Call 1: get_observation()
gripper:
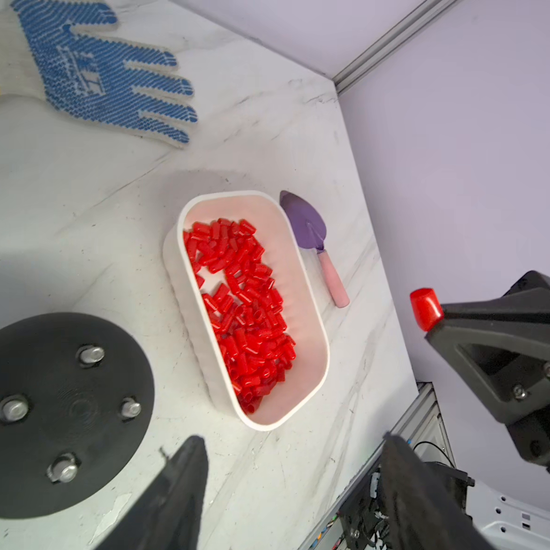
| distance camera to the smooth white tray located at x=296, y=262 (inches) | 16.6 |
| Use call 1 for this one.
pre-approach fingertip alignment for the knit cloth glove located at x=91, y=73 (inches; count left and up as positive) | 8.7, 4.6 |
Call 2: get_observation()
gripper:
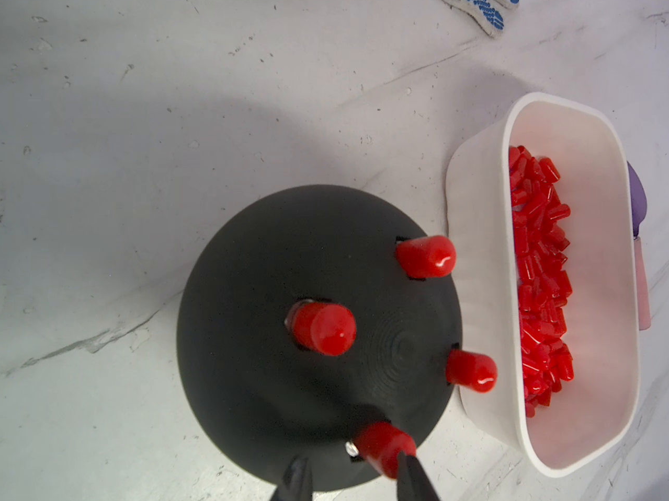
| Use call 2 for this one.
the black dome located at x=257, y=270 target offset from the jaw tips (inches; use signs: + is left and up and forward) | 1.2, 1.6, 1.3 |
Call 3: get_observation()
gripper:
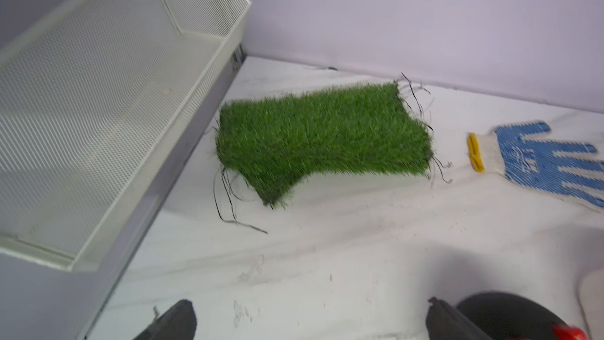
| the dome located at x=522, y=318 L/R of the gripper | right |
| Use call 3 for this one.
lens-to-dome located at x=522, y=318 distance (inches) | 8.0 |
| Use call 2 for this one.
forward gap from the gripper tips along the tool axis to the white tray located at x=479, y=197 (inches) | 6.8 |
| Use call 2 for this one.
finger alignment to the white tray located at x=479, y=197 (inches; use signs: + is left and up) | -3.2, 1.0 |
